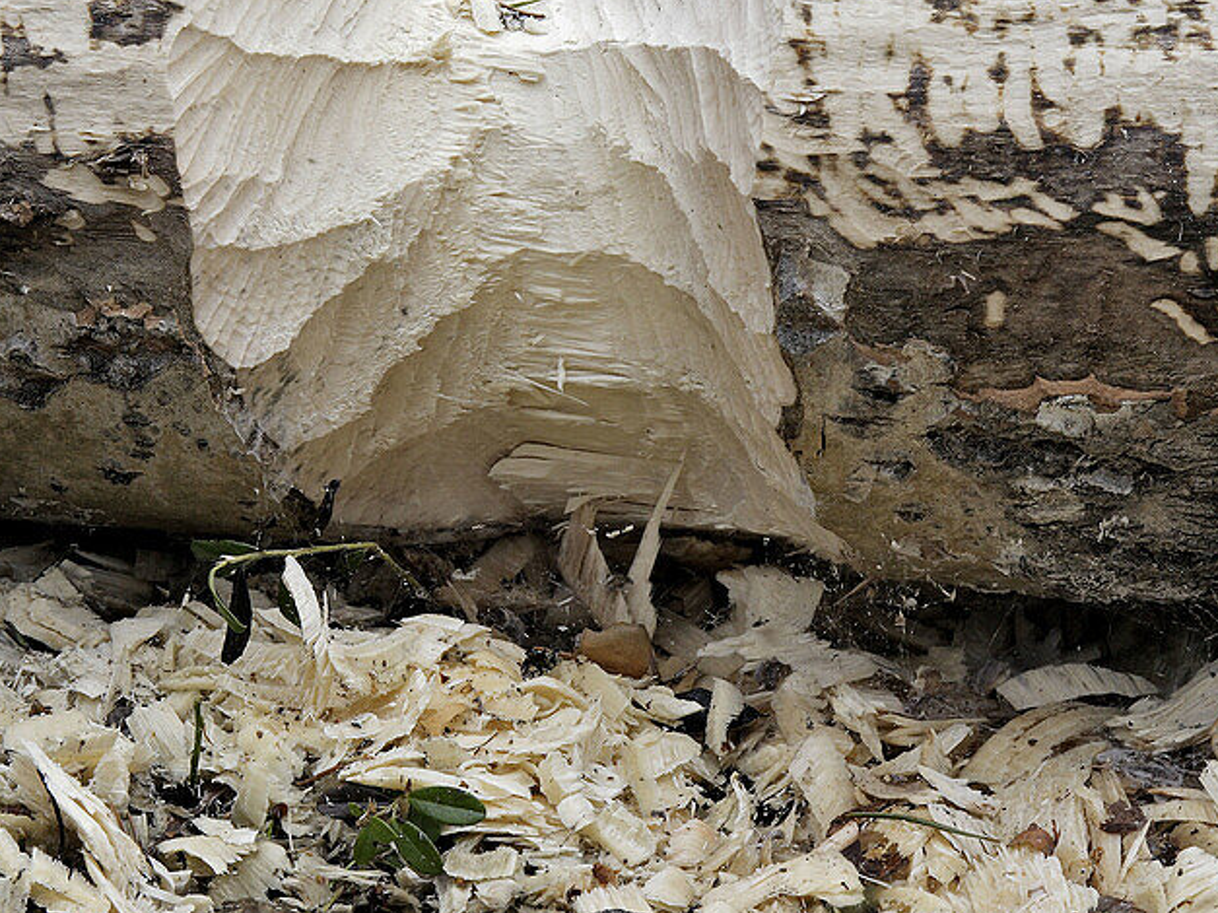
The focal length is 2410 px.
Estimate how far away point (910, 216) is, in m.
0.799
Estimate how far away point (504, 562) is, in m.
0.951
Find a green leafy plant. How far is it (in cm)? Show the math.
Position in the image: (253, 558)
Edges: (208, 593), (383, 548)
Size in the image = √((383 - 208)² + (593 - 548)²) = 181 px
Actual size ≈ 6.7 cm
Distance from the camera = focal length × actual size / size in the image = 2410 × 6.7 / 181 = 89.2 cm
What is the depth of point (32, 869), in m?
0.775
